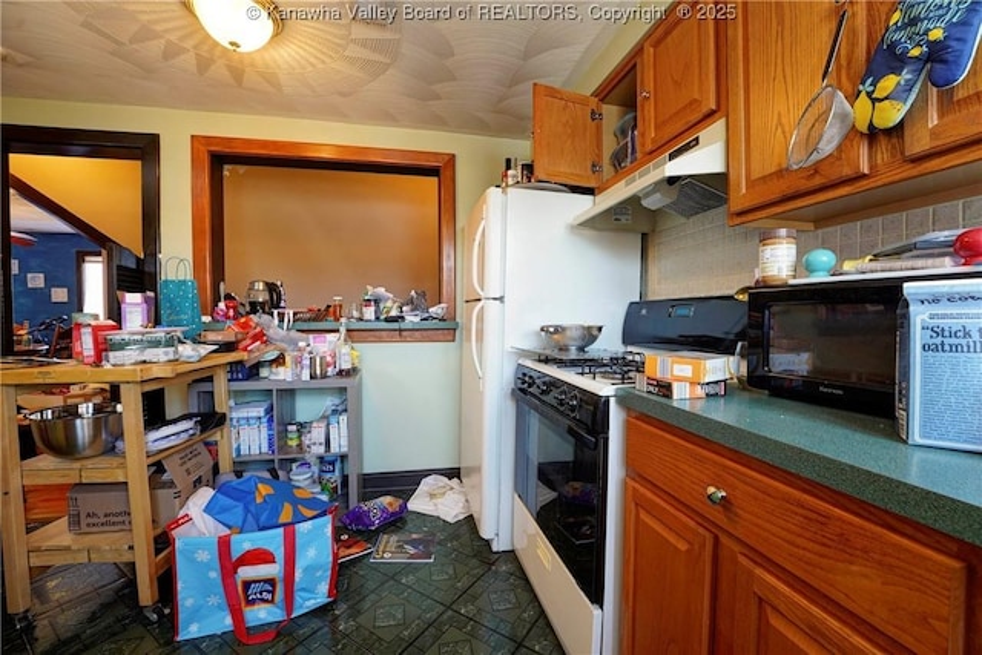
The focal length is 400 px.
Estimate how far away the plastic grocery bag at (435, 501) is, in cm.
227.4
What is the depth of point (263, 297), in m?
2.359
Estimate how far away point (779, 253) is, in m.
0.958
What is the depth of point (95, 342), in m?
1.462
